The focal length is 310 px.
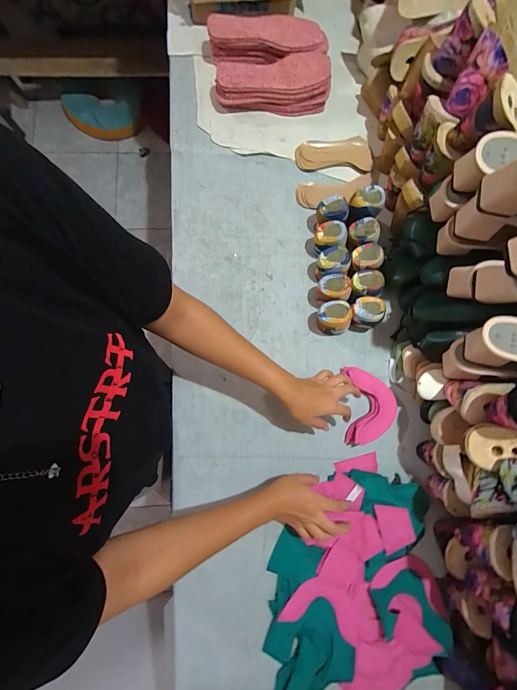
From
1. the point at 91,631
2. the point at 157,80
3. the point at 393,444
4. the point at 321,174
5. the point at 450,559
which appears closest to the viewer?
the point at 91,631

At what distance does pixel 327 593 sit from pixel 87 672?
32.95 inches

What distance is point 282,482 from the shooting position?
49.1 cm

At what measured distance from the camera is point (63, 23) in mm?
1244

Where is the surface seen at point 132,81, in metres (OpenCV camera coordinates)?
(-0.516, -1.078, 1.251)

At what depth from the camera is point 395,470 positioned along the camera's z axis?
57.0 centimetres

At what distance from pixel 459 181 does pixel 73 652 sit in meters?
0.687

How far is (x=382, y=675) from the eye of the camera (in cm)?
49.3

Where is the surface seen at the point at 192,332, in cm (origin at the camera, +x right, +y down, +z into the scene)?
(-8.7, -1.6, 40.6)

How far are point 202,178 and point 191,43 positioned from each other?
0.330 meters

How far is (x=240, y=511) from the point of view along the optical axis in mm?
434

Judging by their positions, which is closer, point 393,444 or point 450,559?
point 450,559

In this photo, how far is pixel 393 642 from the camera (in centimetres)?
50.7

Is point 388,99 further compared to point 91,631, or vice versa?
point 388,99

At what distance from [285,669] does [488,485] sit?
43.8cm

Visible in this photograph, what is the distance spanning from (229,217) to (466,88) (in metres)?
0.426

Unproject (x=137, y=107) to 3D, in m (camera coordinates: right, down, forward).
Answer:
(-0.533, -1.045, 1.346)

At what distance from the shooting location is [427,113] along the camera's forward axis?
49.0 centimetres

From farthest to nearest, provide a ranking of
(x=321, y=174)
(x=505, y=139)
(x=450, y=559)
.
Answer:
(x=321, y=174) > (x=450, y=559) > (x=505, y=139)

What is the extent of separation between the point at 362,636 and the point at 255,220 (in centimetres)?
77.7

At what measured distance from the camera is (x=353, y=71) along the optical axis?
0.709m

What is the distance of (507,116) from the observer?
1.301 ft

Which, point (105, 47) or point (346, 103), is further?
point (105, 47)
